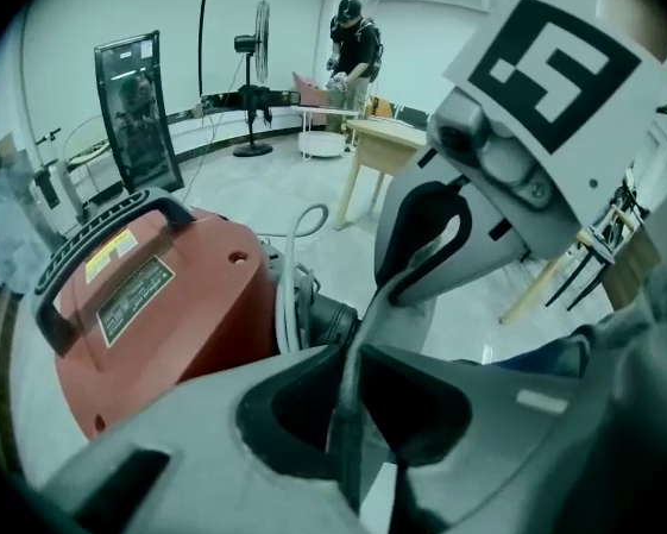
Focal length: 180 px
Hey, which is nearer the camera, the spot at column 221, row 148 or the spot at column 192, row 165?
The spot at column 192, row 165.
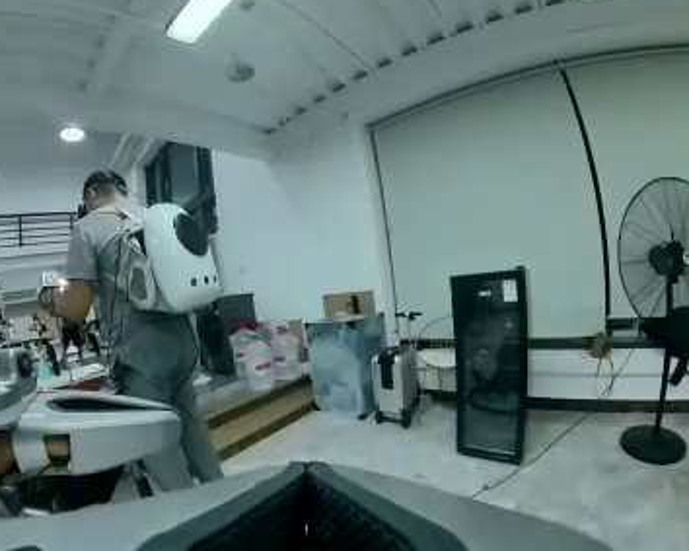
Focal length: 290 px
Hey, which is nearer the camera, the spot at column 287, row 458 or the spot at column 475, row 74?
The spot at column 287, row 458.
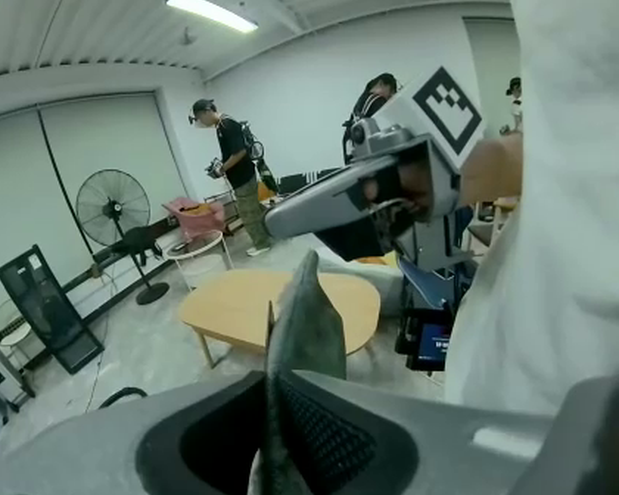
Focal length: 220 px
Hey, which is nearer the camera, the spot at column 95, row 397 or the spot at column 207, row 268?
The spot at column 95, row 397.
